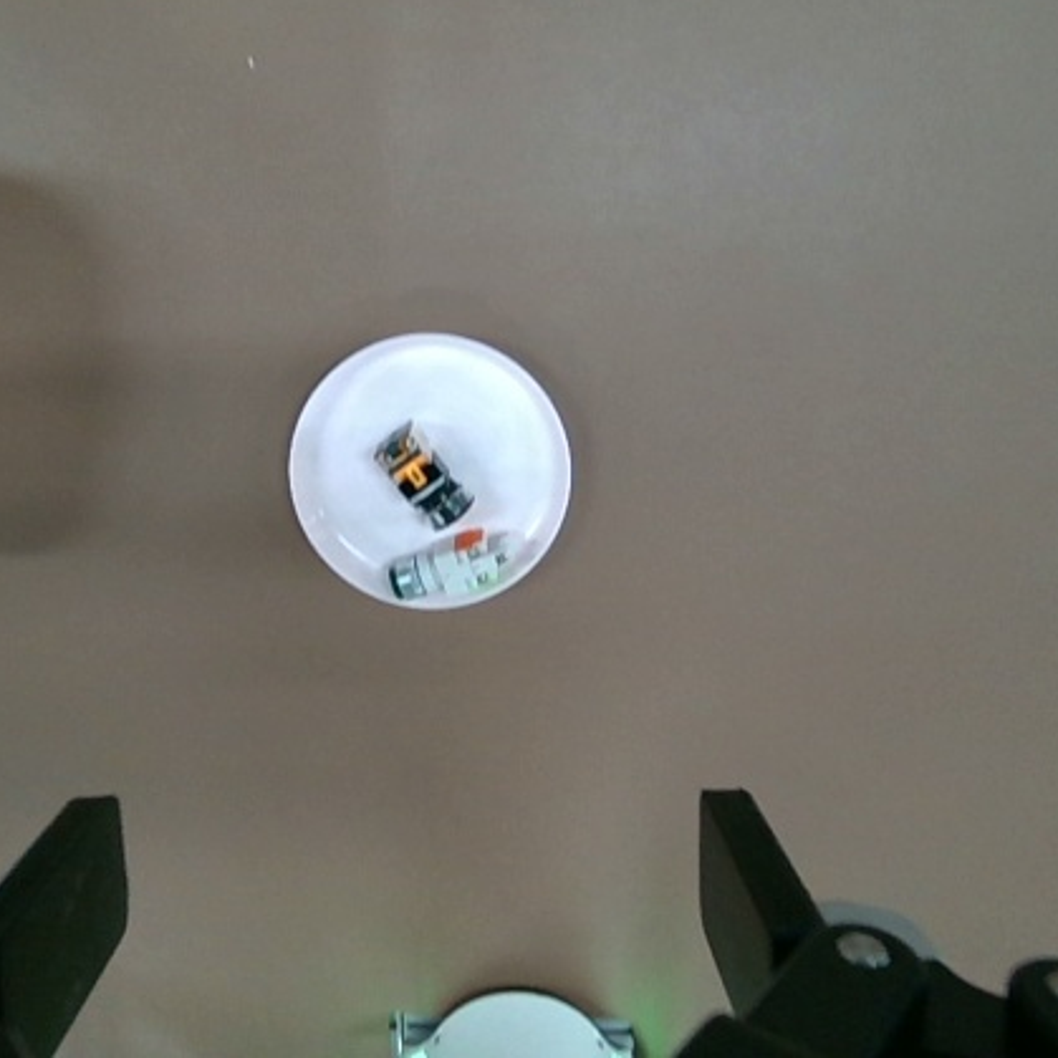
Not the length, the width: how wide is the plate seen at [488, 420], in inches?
Around 7.2 in, I'd say.
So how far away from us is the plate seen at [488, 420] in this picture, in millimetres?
Approximately 641 mm.
